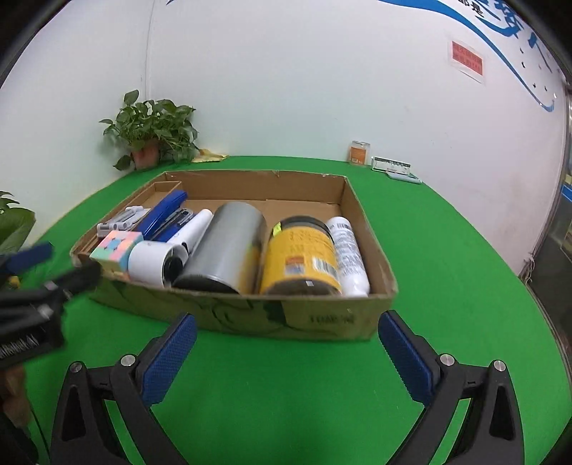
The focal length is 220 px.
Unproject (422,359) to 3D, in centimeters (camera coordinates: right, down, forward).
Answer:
(4.9, 4.1, 6.1)

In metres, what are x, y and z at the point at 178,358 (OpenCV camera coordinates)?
(-0.047, 0.049, 0.079)

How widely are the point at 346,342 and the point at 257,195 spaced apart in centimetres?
32.2

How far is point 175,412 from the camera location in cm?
11.8

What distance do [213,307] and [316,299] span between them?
0.082 metres

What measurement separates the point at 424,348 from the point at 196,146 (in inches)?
36.55

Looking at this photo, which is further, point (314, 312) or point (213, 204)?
point (213, 204)

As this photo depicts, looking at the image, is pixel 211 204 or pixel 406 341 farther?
pixel 211 204

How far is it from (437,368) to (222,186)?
43.4cm

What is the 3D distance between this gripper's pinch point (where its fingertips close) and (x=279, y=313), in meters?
0.042

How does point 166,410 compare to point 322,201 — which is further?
point 322,201

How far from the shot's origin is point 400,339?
78 millimetres

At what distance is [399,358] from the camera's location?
0.247 feet

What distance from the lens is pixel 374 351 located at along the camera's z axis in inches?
6.86

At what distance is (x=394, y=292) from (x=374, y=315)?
26mm

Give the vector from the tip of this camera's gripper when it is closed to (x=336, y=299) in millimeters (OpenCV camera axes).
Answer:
(36, 2, 29)

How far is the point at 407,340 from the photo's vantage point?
0.242ft

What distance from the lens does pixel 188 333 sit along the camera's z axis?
0.308 feet

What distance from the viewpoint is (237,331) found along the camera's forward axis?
185mm

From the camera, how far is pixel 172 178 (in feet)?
1.348

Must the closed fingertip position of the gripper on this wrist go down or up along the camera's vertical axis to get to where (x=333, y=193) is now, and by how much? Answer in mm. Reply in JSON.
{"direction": "up", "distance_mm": 139}

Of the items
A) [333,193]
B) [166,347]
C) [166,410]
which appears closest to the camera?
[166,347]

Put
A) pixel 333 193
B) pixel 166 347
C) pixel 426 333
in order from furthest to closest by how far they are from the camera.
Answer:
pixel 333 193
pixel 426 333
pixel 166 347

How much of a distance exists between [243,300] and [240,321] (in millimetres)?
28

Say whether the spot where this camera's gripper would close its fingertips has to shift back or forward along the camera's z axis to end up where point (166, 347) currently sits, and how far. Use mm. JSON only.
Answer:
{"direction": "back", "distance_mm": 58}

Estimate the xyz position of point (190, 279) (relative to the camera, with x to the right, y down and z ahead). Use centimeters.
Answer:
(-7.9, 2.7, 16.9)

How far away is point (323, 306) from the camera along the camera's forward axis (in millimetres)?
162
